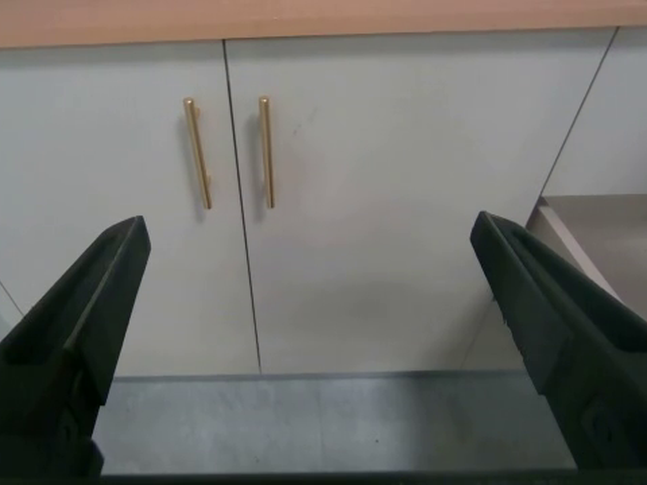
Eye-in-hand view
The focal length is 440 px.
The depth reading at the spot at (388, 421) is 96 cm.
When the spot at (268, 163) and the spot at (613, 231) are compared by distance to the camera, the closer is the spot at (268, 163).
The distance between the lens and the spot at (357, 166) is 56 cm.
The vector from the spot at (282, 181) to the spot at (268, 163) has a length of 6 cm.
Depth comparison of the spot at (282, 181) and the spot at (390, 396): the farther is the spot at (390, 396).
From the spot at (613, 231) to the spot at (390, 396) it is 56 cm.
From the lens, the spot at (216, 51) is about 44 cm away.
